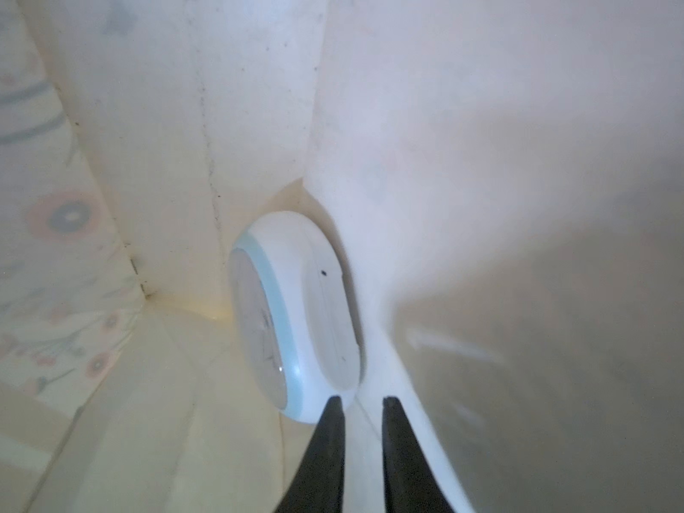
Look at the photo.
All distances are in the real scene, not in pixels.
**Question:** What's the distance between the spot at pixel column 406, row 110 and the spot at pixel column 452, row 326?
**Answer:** Roughly 2.4 in in a straight line.

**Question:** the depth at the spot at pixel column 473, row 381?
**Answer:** 3.2 in from the camera.

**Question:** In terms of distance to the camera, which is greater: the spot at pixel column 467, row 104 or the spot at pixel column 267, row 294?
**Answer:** The spot at pixel column 267, row 294 is the farther one.

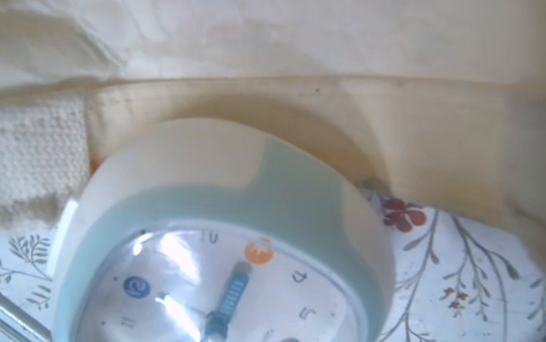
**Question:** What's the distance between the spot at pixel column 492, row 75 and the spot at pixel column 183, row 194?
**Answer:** Roughly 3.5 in in a straight line.

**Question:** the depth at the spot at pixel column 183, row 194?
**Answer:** 3.2 in from the camera.

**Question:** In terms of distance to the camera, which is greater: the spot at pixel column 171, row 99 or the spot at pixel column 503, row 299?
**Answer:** The spot at pixel column 503, row 299 is the farther one.

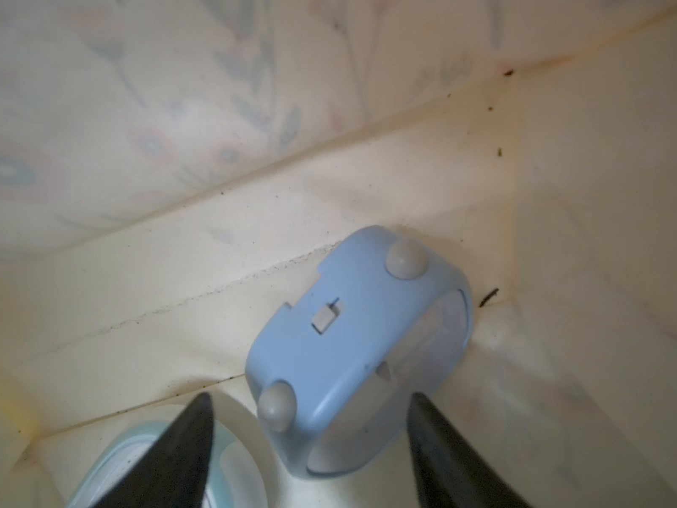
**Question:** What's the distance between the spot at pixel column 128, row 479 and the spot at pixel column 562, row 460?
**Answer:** Roughly 7.2 in in a straight line.

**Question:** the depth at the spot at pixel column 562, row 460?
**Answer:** 5.9 in from the camera.

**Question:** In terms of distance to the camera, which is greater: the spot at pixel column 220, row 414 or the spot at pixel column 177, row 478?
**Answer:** The spot at pixel column 220, row 414 is the farther one.

